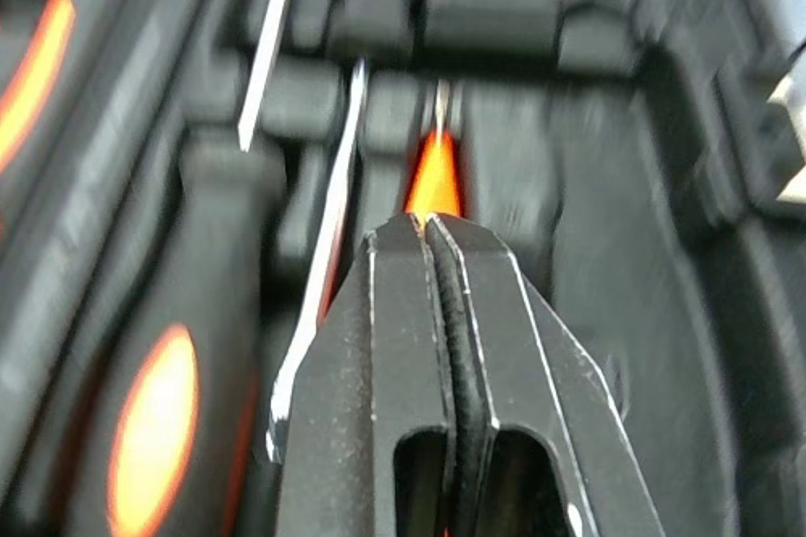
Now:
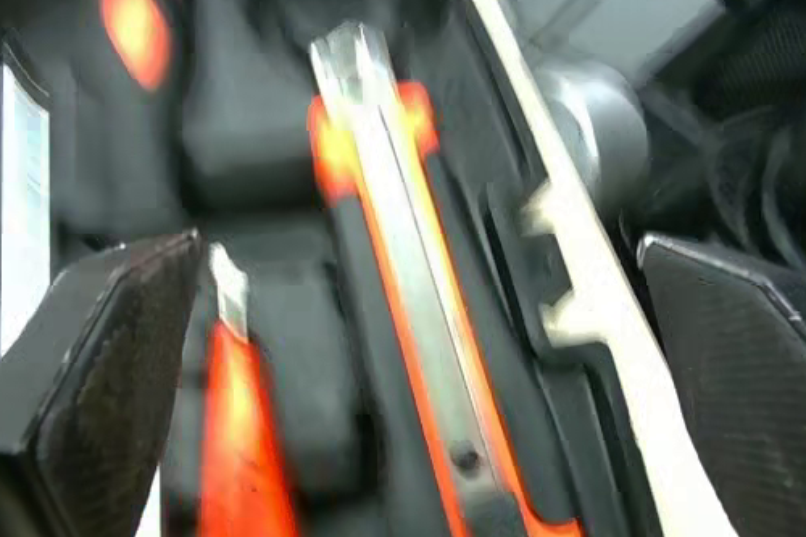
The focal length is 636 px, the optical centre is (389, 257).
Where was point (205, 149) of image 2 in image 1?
out of view
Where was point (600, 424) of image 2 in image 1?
out of view
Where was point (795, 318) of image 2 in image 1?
on the gripper
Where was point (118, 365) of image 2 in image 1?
on the gripper
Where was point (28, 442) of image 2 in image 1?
on the gripper
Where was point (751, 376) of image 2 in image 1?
on the gripper
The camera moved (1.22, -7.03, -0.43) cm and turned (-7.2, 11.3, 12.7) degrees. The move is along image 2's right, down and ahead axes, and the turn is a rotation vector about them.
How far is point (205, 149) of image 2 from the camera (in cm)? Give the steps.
Same point in image 1: out of view, so can't triangulate
Estimated depth ≈ 17.9 cm
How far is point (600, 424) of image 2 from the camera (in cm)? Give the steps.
Same point in image 1: out of view, so can't triangulate
Estimated depth ≈ 15.2 cm
